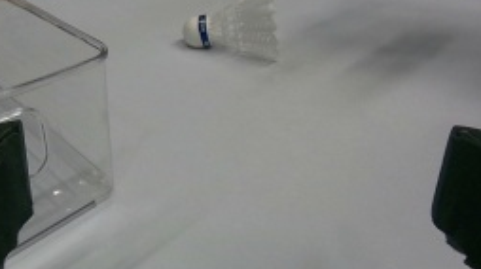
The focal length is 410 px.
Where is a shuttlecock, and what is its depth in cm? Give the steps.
Location: (237, 25)
Endpoints: (186, 21), (275, 21)
Size in pixels = 275 - 186 = 89 px
Physical size ~ 7.4 cm
Distance = focal length * physical size / size in pixels = 410 * 7.4 / 89 = 34.1 cm
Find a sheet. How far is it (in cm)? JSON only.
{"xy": [266, 209], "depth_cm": 20.8}
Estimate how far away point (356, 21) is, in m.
0.43
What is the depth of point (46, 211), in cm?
18.1
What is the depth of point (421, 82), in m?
0.33
